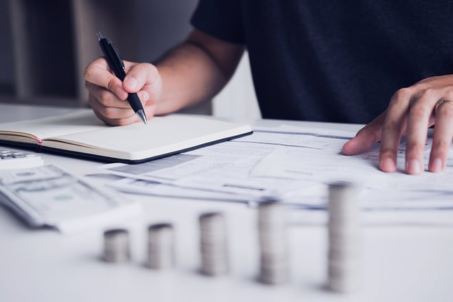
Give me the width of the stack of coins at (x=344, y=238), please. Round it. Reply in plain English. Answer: A grasp on the stack of coins at (x=344, y=238) requires a jaw opening of about 2 centimeters.
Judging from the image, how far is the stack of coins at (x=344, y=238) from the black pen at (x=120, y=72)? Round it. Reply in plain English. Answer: The vector from the stack of coins at (x=344, y=238) to the black pen at (x=120, y=72) has a length of 53 centimeters.
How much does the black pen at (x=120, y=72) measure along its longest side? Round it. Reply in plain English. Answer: Taking its longest dimension, the black pen at (x=120, y=72) measures about 14 centimeters.
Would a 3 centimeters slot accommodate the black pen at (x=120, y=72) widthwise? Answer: Yes.
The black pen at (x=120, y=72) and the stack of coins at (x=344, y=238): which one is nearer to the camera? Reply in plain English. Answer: Between the black pen at (x=120, y=72) and the stack of coins at (x=344, y=238), the lens is nearest to the stack of coins.
